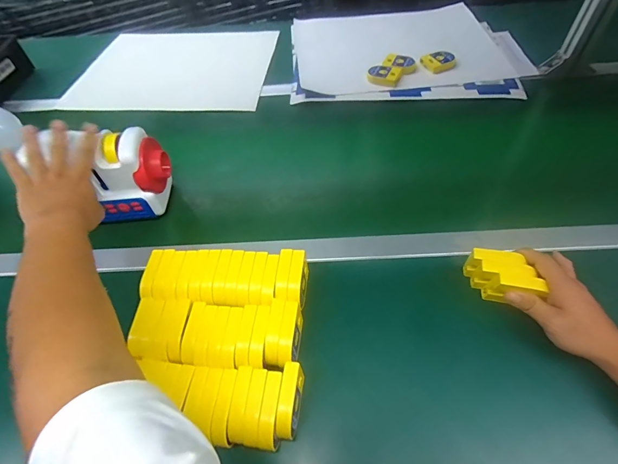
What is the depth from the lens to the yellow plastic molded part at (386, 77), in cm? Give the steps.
Opposite edges: (367, 73), (401, 77)
True size parallel to the image plane ≈ 7.5 cm
Size in the image = √((401 - 367)² + (77 - 73)²) = 34 px
Focal length ≈ 350 px
Distance from the camera = focal length · true size / size in the image = 350 · 7.5 / 34 = 77.2 cm
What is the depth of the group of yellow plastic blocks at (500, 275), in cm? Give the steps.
Opposite edges: (463, 274), (546, 282)
True size parallel to the image plane ≈ 10.7 cm
Size in the image = √((546 - 463)² + (282 - 274)²) = 83 px
Distance from the camera = focal length · true size / size in the image = 350 · 10.7 / 83 = 45.1 cm
